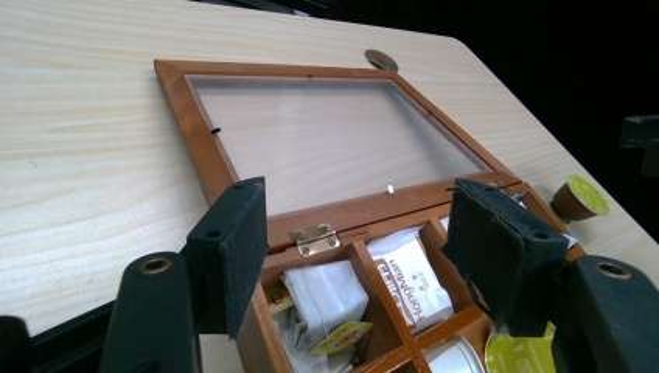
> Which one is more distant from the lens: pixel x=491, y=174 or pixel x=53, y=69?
Pixel x=491, y=174.
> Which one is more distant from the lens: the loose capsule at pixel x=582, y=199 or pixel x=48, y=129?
The loose capsule at pixel x=582, y=199.
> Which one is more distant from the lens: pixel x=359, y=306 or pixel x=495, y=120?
Pixel x=495, y=120.
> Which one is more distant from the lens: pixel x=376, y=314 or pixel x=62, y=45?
Pixel x=62, y=45.
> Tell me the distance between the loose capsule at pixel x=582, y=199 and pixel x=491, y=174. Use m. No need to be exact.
0.15m.
